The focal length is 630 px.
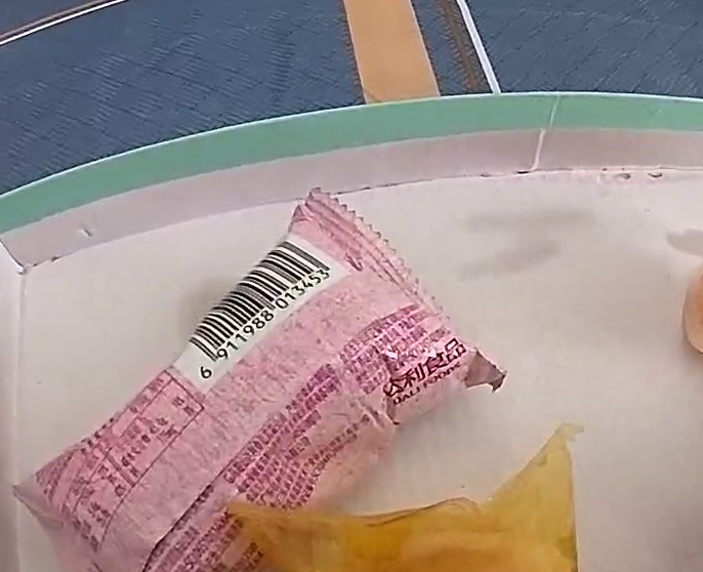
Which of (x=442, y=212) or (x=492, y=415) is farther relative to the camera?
(x=442, y=212)

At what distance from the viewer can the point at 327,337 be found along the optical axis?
119 millimetres

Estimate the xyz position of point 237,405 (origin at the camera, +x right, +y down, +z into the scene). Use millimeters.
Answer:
(-21, 21, 111)

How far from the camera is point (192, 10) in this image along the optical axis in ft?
0.80

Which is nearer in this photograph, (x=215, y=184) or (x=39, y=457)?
(x=39, y=457)

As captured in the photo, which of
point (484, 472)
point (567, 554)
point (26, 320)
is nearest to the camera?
point (567, 554)

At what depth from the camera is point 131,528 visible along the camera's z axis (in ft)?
0.34

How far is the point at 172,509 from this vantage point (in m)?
0.10

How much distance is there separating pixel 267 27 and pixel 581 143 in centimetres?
12.7

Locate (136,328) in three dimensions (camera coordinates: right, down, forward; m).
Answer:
(-0.058, 0.009, 0.165)

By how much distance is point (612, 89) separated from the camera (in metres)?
0.22

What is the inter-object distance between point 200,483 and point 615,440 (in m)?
0.10

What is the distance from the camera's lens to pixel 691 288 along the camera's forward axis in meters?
0.17

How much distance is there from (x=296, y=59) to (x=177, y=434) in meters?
0.16

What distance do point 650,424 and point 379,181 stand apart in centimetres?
10.2

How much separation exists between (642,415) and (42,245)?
17.6cm

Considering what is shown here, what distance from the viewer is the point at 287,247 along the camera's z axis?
136mm

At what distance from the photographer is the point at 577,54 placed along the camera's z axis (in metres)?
0.23

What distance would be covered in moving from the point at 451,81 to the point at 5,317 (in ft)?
0.53

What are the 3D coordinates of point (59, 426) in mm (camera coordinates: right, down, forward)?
(-78, 32, 152)

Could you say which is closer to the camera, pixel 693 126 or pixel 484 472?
pixel 484 472

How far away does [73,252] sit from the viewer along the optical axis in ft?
0.59

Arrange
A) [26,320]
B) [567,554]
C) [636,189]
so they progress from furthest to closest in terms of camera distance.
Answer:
[636,189] → [26,320] → [567,554]
